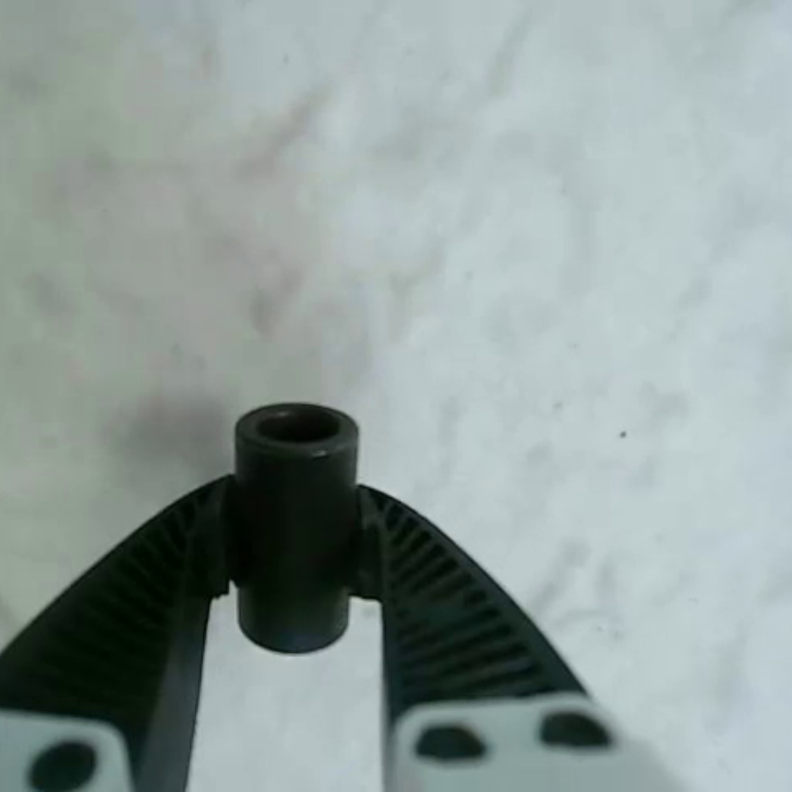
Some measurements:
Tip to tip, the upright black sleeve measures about 4.1 cm.
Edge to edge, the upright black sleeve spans 1.8 cm.
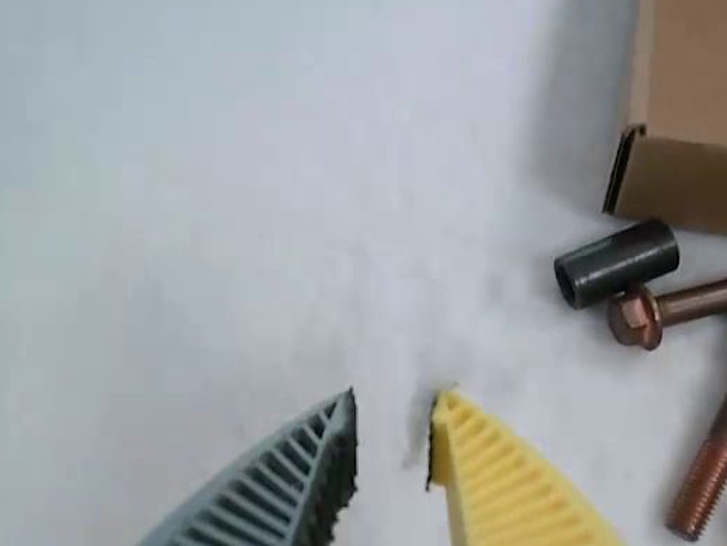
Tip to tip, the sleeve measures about 3.8 cm.
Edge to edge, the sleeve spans 1.8 cm.
